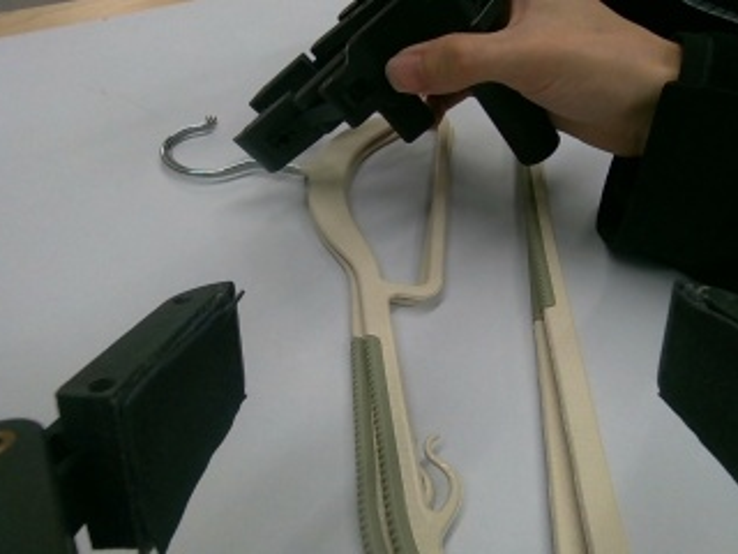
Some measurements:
Q: What's the distance to the surface at (38, 49) from the camera position (m)?
A: 0.337 m
Q: Estimate how far from the lens the surface at (266, 338) is. Answer in m.
A: 0.199 m
Q: How distant is the surface at (266, 338) from the surface at (460, 322) (m)?
A: 0.080 m
Q: Give an estimate of the distance between the surface at (510, 490) and the surface at (409, 296). Answer in m.
A: 0.086 m
Q: what's the real distance the surface at (383, 451) to the surface at (38, 49)
Answer in m.
A: 0.347 m
Q: Let me know how far beyond the surface at (383, 451) the surface at (409, 296) sits along the viewing direction. Answer in m.
A: 0.047 m
